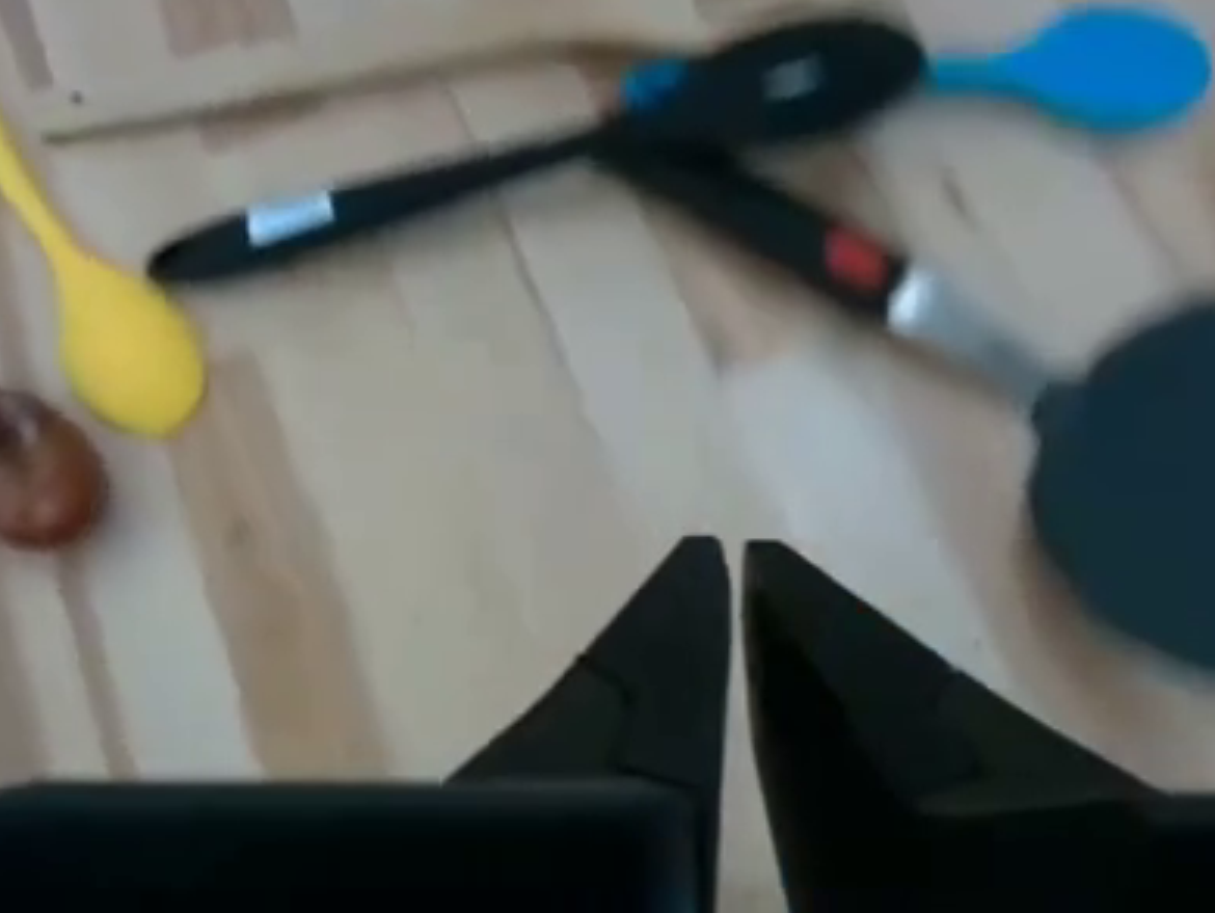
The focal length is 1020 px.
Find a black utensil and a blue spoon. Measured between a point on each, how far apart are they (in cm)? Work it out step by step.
Black utensil: pixel (814, 73), depth: about 32.9 cm
Blue spoon: pixel (1113, 70), depth: about 34.6 cm
Difference in the image plane: about 10.6 cm
Depth difference = 34.6 - 32.9 = 1.7 cm
Distance = sqrt(difference in the image plane^2 + depth difference^2) = sqrt(10.6^2 + 1.7^2) = 10.7 cm
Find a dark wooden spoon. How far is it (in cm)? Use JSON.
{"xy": [26, 468], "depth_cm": 31.7}
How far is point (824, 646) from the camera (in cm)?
7.7
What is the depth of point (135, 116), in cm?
36.1
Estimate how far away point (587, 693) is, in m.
0.070
